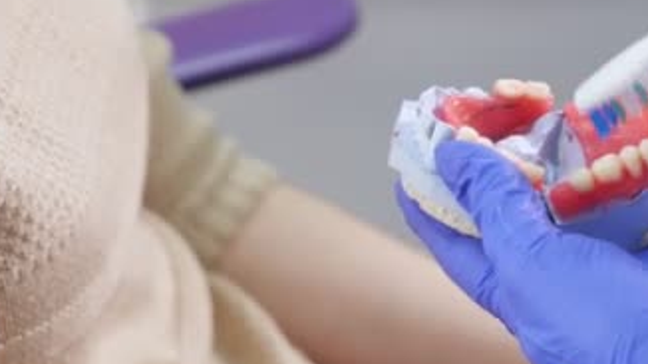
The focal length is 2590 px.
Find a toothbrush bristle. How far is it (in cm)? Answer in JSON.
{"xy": [633, 98], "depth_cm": 83.9}
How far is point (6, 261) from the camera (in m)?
0.884
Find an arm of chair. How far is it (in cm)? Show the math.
Position in the image: (255, 34)
Edge pixels: (173, 52), (356, 12)
Apparent size = √((356 - 173)² + (52 - 12)²) = 187 px
Real size ≈ 8.3 cm
Distance = focal length × real size / apparent size = 2590 × 8.3 / 187 = 115.0 cm
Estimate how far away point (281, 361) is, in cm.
100.0
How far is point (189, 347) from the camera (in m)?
0.985
